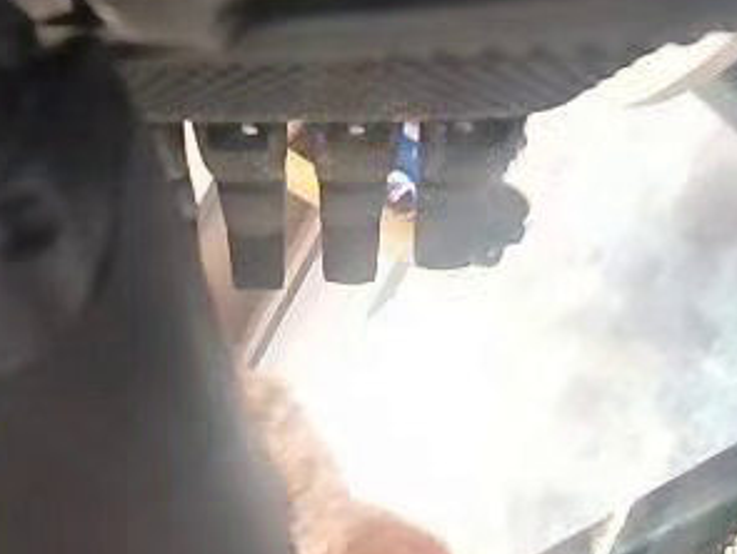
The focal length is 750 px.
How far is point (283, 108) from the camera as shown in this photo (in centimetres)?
7.6

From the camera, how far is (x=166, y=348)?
2.47 inches

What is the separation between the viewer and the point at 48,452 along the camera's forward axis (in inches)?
2.30

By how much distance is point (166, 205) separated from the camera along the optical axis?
0.063 meters

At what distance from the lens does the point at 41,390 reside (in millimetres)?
56

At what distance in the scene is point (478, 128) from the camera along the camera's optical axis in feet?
0.362

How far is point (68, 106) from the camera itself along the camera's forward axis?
55 millimetres

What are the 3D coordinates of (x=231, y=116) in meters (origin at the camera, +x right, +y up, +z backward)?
(-0.014, 0.016, -0.077)

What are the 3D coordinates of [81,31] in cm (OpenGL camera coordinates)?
(-2.2, 1.9, -5.7)

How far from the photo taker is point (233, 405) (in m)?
0.072

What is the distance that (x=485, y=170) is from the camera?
0.399ft

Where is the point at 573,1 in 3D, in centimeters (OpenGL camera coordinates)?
(1.4, 1.9, -5.6)
